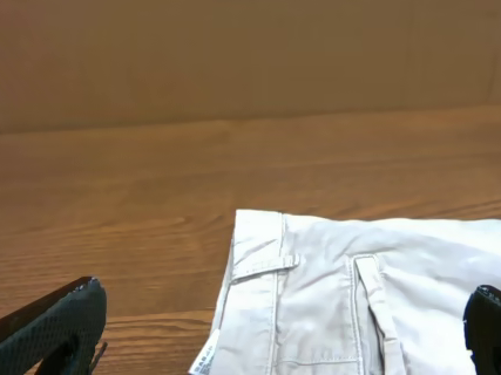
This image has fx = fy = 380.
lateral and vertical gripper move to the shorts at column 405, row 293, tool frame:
Right by 8 cm / down by 12 cm
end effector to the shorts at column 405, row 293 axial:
13 cm
